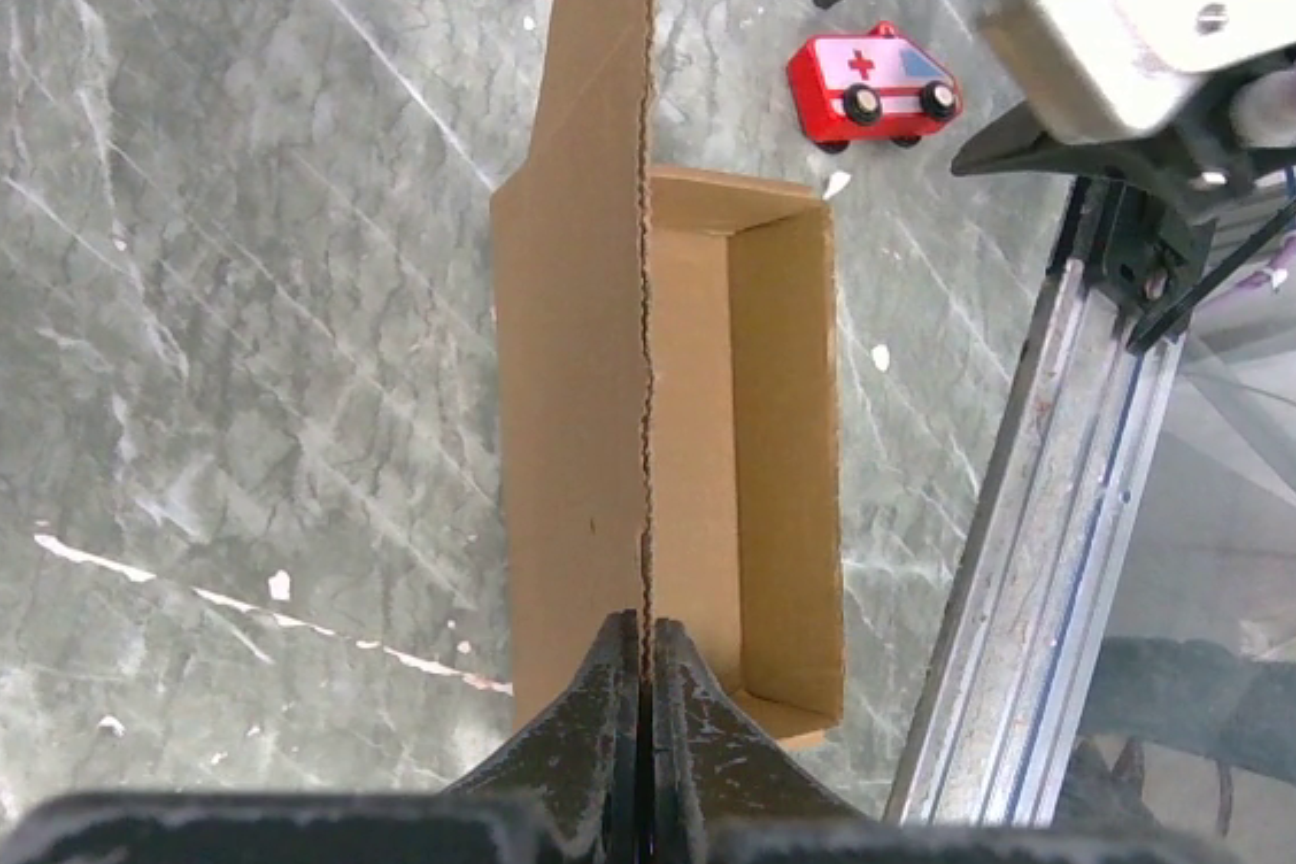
**To land on the box at (708, 483), should the red toy ambulance move up or down on screen?**
Down.

**Tell me: right or left, which way does the red toy ambulance have to move to be centred across the width of the photo?**
Left.

**Hey, quick question: would the red toy ambulance be too wide for the gripper if the fingers open to 0.06 metres? (yes/no)**
No.

